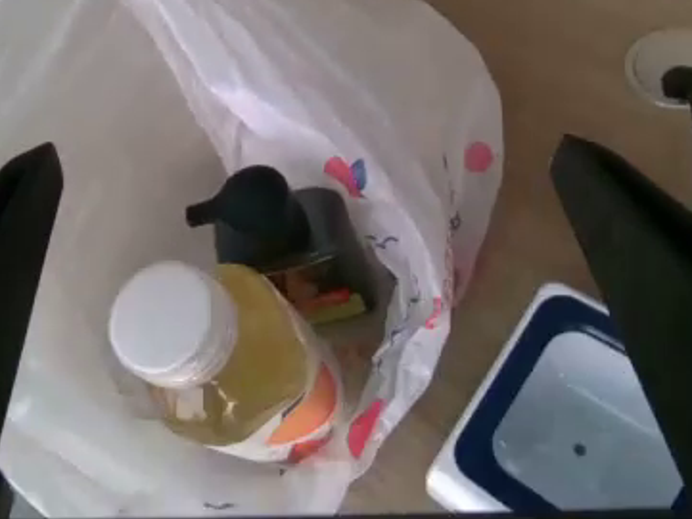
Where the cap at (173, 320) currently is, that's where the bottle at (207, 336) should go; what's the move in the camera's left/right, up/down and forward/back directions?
left by 11 millimeters, then up by 4 millimeters, then forward by 4 millimeters
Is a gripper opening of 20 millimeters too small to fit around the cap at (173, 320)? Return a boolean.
true
